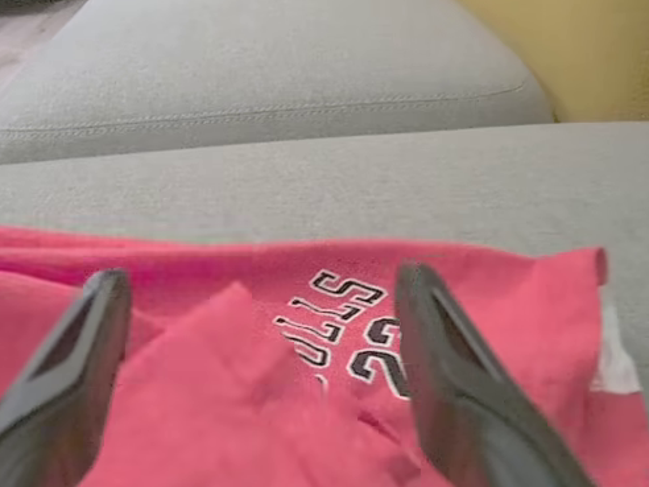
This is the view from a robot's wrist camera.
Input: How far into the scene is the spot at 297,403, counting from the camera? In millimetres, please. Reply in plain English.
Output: In camera coordinates, the spot at 297,403 has a depth of 166mm.
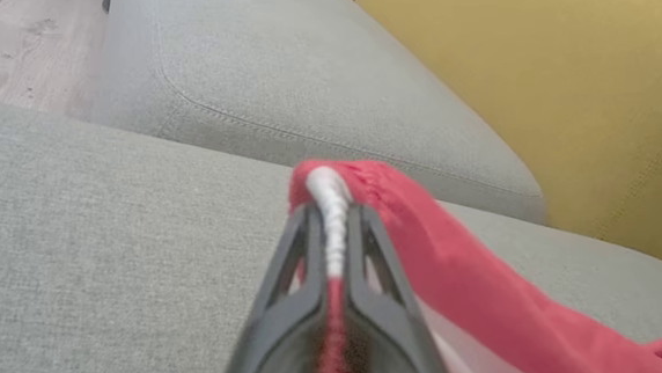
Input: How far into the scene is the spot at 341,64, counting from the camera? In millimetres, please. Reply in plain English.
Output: In camera coordinates, the spot at 341,64 has a depth of 739mm.
